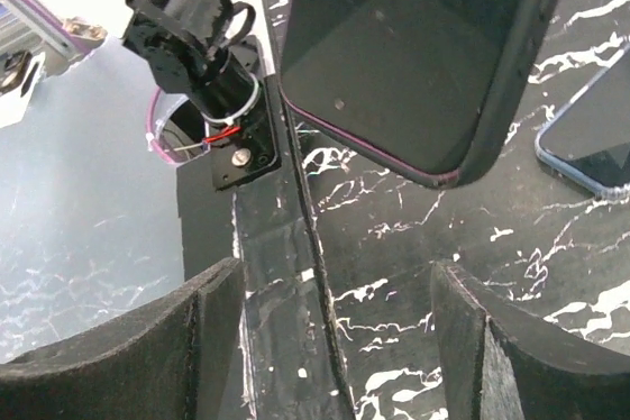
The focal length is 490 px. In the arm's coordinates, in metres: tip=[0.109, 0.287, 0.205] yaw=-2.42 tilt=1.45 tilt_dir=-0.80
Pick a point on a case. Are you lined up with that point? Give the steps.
Case: pixel (612, 193)
Going straight down, the gripper lands at: (456, 395)
Error right in the image ≈ 0.118 m
Error up in the image ≈ 0.112 m
Image right, in the arm's axes = (cos(yaw), sin(yaw)) = (cos(-2.42), sin(-2.42)) = (-0.751, -0.661)
Image up, in the arm's axes = (-sin(yaw), cos(yaw)) = (0.661, -0.751)
Move = error right × image right + error up × image up = 0.118 × (-0.751, -0.661) + 0.112 × (0.661, -0.751) = (-0.015, -0.162) m
New position = tip + move = (0.109, 0.287) + (-0.015, -0.162) = (0.094, 0.125) m
Distance to move = √((-0.015)² + (-0.162)²) = 0.163 m
Lined up (within 0.02 m)? 0.163 ≥ 0.02, so no
